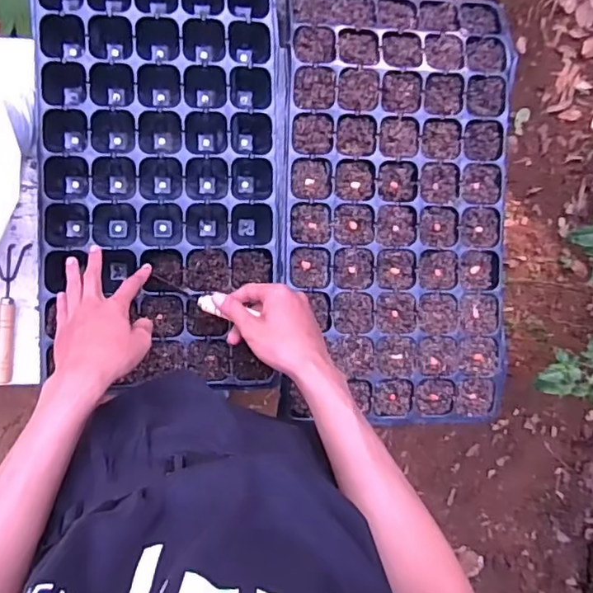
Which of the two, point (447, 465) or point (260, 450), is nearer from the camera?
point (260, 450)

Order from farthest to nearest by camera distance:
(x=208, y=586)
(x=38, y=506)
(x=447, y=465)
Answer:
(x=447, y=465), (x=38, y=506), (x=208, y=586)

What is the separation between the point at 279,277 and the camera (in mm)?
665

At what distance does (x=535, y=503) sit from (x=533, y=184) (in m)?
0.990

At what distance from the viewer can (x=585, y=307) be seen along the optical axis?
163.8 centimetres

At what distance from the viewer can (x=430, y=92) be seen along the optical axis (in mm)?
684

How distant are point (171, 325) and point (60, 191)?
0.683ft

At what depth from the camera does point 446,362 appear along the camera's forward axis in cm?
70.3

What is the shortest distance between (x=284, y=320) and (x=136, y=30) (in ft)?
1.219

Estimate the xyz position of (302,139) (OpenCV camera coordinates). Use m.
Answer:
(0.005, -0.184, 0.667)

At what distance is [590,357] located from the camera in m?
0.998

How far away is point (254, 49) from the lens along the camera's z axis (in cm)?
67.8

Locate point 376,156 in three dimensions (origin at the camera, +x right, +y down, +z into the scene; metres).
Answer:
(0.093, -0.166, 0.679)

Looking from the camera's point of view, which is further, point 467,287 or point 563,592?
point 563,592

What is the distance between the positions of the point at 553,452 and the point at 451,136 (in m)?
1.438

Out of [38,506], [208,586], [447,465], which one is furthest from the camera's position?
[447,465]

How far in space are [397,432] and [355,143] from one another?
1193mm

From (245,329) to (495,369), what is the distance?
1.121 feet

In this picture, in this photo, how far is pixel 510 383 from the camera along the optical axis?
172.8 cm

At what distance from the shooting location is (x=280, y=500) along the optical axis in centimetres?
41.3

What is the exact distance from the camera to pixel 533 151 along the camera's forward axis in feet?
5.128

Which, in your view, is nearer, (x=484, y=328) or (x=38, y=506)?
(x=38, y=506)

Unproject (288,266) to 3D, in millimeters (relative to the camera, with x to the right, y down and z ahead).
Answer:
(-11, -35, 666)
